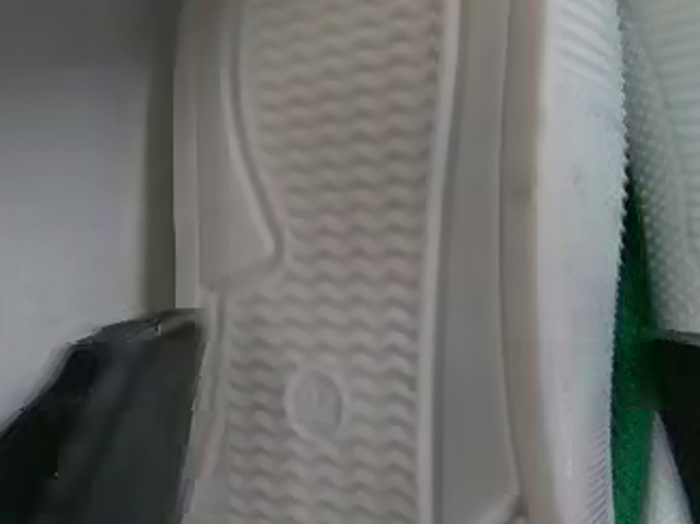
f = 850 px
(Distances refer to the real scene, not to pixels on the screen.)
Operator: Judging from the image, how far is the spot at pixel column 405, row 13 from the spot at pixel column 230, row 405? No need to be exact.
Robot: I'd say 0.05 metres.
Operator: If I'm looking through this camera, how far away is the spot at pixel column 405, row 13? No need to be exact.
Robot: Maybe 0.10 metres.
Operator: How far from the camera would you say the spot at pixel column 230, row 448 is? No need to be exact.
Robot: Estimated at 0.11 metres.
